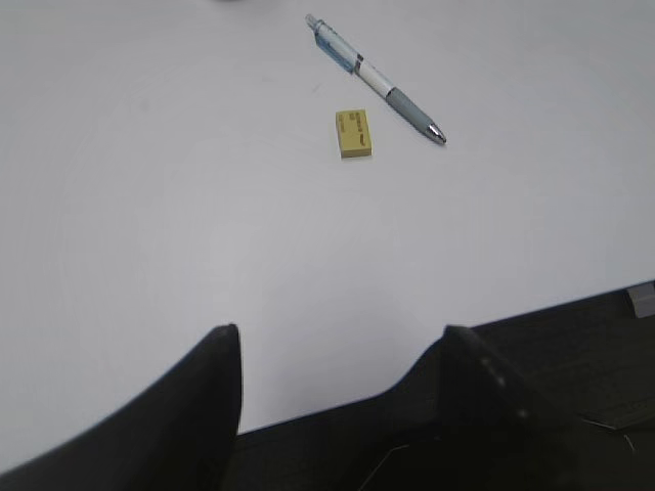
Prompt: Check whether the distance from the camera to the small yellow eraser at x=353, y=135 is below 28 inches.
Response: Yes

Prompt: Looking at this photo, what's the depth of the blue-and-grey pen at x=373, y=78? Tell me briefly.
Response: 14.8 inches.

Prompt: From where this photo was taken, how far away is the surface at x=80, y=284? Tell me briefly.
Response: The depth is 12.5 inches.

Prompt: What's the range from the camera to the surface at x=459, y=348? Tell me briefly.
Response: Its depth is about 4.1 inches.

